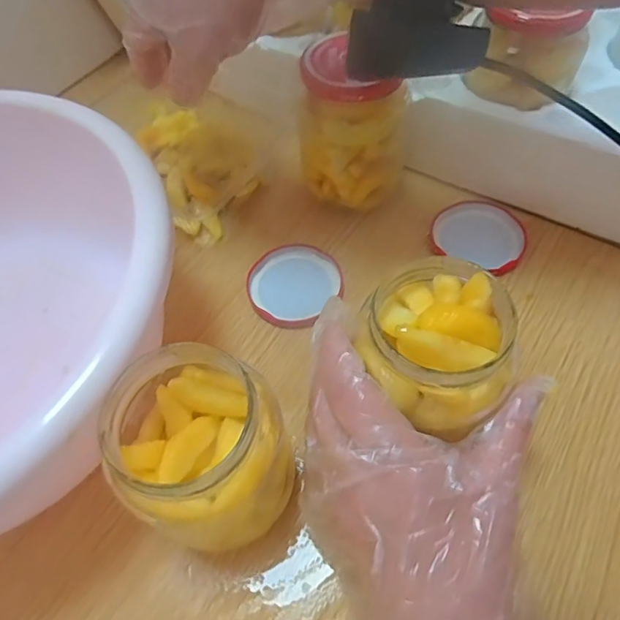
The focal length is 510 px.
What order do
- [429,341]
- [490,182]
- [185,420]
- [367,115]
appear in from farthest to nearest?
[490,182]
[367,115]
[185,420]
[429,341]

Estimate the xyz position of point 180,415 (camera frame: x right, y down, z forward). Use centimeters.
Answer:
(-6.7, 5.5, 26.2)

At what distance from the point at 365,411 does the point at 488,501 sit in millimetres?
65

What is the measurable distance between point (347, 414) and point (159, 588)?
0.527 feet

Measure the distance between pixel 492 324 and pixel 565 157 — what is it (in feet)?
0.700

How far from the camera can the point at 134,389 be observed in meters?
0.226

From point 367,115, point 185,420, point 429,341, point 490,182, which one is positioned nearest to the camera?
point 429,341

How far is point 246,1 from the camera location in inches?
10.01

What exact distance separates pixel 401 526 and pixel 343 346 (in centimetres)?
8.2

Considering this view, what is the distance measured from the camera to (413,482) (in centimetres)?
21.2

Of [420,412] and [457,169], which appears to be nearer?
[420,412]

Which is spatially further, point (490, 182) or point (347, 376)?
point (490, 182)

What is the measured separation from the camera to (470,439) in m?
0.241

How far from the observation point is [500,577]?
0.686ft

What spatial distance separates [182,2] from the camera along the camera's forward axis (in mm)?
262

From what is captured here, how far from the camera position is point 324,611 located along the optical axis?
27.2 cm

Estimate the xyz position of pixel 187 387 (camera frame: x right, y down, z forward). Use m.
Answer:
(-0.062, 0.039, 0.257)

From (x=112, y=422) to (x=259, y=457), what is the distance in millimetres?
65

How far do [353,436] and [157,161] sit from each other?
31.4 cm

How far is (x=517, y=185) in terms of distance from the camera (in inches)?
16.08

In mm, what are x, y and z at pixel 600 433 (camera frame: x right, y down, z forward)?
(180, 76, 314)

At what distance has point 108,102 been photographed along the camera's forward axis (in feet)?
1.645

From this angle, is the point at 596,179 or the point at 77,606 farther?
the point at 596,179
